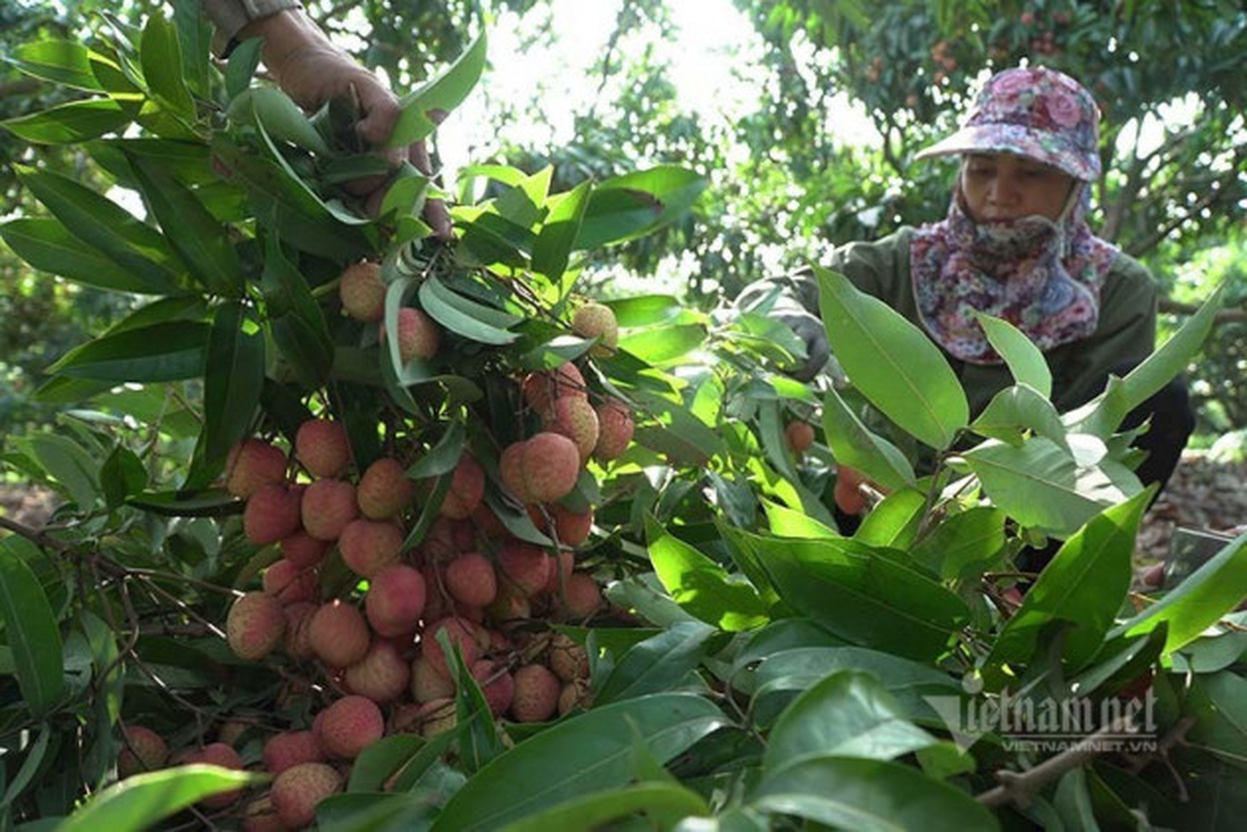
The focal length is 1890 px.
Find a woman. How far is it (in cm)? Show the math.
Position in the image: (1016, 262)
Endpoints: (933, 147), (1170, 472)
Apparent span = sqrt((1170 - 933)^2 + (472 - 147)^2) = 402 px
Physical span: about 53.6 cm
Depth = focal length * physical span / apparent span = 1890 * 53.6 / 402 = 252.0 cm
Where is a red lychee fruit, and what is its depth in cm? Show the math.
Position in the image: (541, 468)
Endpoints: (501, 476), (578, 460)
Apparent span = sqrt((578 - 501)^2 + (476 - 460)^2) = 79 px
Physical span: about 5.2 cm
Depth = focal length * physical span / apparent span = 1890 * 5.2 / 79 = 124.4 cm
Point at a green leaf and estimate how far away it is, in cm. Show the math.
Position in the image: (862, 595)
Endpoints: (739, 535), (953, 630)
Apparent span = sqrt((953 - 739)^2 + (630 - 535)^2) = 234 px
Physical span: about 14.4 cm
Depth = focal length * physical span / apparent span = 1890 * 14.4 / 234 = 116.3 cm
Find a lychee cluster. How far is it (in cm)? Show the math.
Position in the image: (404, 595)
Endpoints: (119, 773), (630, 424)
Apparent span = sqrt((630 - 119)^2 + (773 - 424)^2) = 619 px
Physical span: about 41.8 cm
Depth = focal length * physical span / apparent span = 1890 * 41.8 / 619 = 127.6 cm
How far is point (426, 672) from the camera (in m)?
1.272
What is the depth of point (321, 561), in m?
1.312
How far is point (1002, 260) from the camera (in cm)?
254.8
